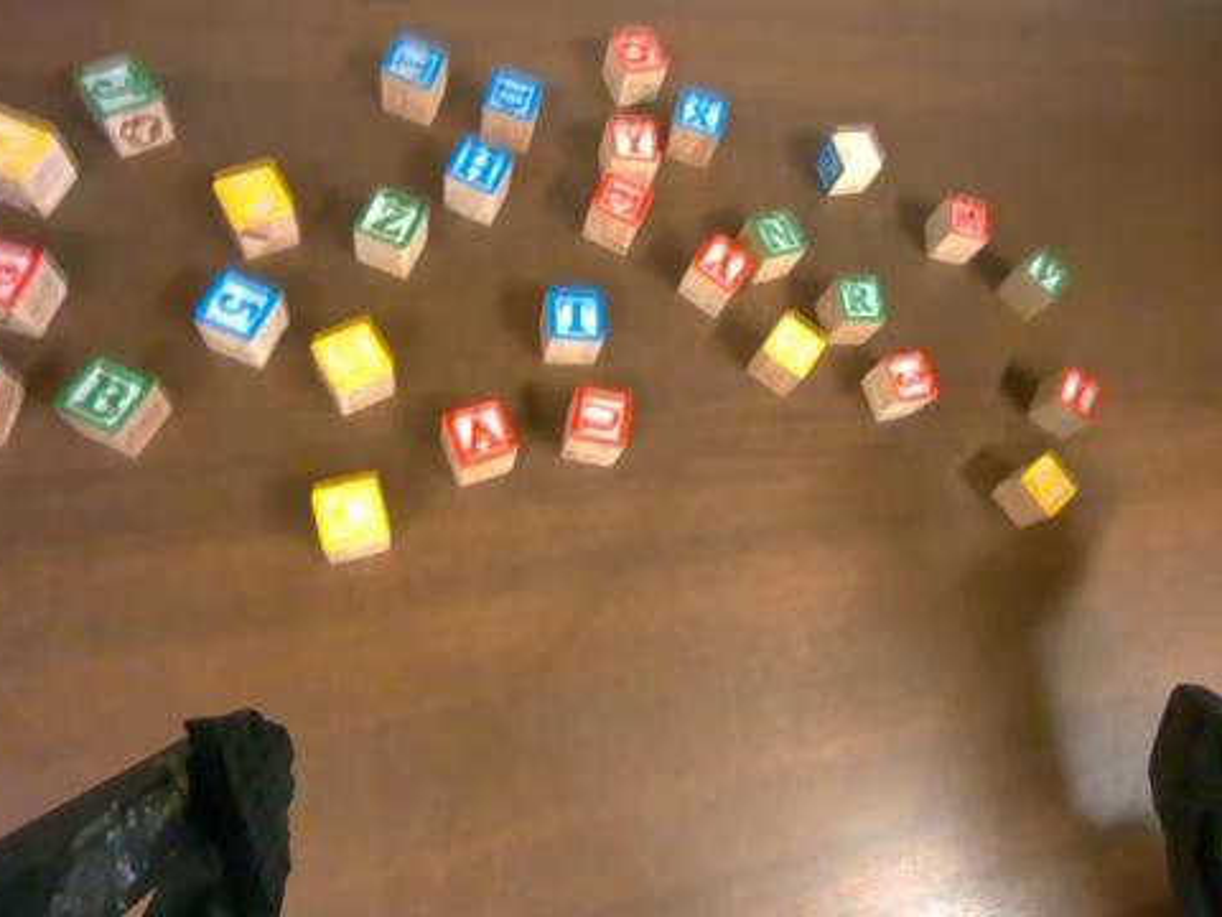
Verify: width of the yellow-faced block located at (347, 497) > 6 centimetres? no
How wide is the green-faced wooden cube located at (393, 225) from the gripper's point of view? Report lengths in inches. 1.4
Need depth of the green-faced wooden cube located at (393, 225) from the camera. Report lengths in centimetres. 44.2
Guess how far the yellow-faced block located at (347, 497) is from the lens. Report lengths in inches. 15.4
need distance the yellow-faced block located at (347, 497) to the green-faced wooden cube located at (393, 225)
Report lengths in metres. 0.153
